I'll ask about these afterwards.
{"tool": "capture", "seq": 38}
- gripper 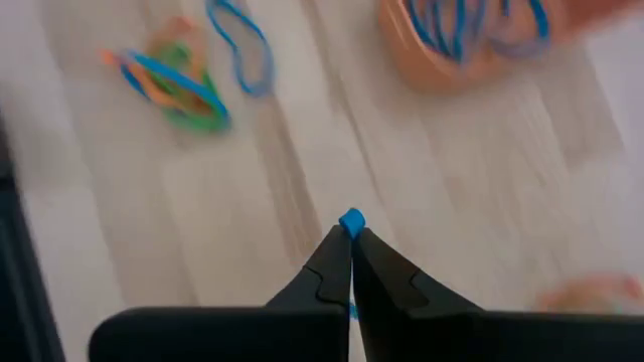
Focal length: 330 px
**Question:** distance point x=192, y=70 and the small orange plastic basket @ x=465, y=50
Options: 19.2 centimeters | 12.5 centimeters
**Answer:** 19.2 centimeters

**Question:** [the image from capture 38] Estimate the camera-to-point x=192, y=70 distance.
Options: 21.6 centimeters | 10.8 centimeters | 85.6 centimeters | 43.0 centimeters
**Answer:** 21.6 centimeters

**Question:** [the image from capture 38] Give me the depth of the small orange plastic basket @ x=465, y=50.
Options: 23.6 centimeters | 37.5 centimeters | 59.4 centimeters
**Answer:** 23.6 centimeters

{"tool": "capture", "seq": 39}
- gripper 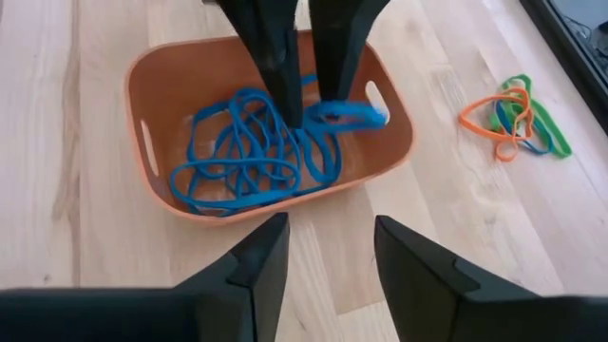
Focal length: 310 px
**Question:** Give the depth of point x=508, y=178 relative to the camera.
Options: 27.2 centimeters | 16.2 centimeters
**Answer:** 27.2 centimeters

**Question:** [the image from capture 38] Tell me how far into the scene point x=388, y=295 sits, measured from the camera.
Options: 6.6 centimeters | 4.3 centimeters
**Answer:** 6.6 centimeters

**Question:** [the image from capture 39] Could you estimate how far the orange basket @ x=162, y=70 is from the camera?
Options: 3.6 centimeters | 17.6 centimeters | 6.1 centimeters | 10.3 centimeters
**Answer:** 17.6 centimeters

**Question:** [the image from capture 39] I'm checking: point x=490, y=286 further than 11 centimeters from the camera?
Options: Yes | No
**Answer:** No

